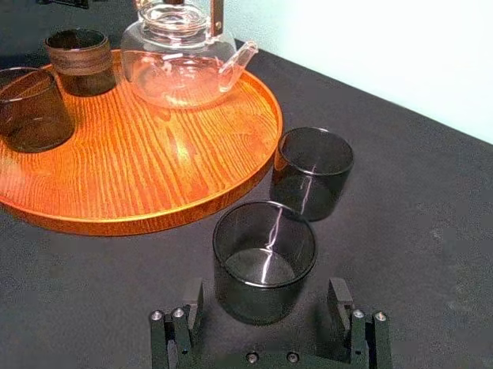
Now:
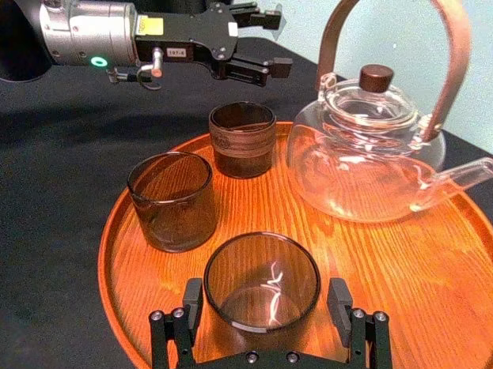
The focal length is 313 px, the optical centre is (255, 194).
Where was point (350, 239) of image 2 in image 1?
[183, 120]
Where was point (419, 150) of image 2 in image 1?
[212, 44]
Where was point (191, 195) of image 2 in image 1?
[38, 93]
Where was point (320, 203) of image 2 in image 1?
[157, 99]
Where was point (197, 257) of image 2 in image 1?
[61, 152]
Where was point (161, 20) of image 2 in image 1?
out of view
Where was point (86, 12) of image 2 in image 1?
out of view
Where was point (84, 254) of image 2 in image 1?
out of view
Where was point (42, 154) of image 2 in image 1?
out of view
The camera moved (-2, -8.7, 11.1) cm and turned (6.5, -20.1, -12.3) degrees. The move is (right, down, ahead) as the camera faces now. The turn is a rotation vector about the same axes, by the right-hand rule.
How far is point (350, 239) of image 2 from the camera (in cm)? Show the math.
Same point in image 1: (183, 120)
Lens distortion: small
With the camera's turn undone = (183, 120) rotated by (-6.5, 20.1, 12.3) degrees = (307, 156)
Parallax in y = 156 - 239 = -83 px
Pixels from centre = 156 - 194 = -38 px
Depth = (focal length * move down - pixels from centre * move ahead) / parallax = (313 * (-8.7) - (-38) * 11.1) / (-83) = (-2723.1 - (-421.8)) / (-83) = -2301.3 / (-83) = 27.7 cm
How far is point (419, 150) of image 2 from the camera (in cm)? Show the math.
Same point in image 1: (212, 44)
Lens distortion: small
With the camera's turn undone = (212, 44) rotated by (-6.5, 20.1, 12.3) degrees = (351, 88)
Parallax in x = 351 - 419 = -68 px
Pixels from centre = 351 - 255 = 96 px
Depth = (focal length * move right - pixels from centre * move ahead) / parallax = (313 * (-2) - 96 * 11.1) / (-68) = (-626 - 1065.6) / (-68) = -1691.6 / (-68) = 24.9 cm
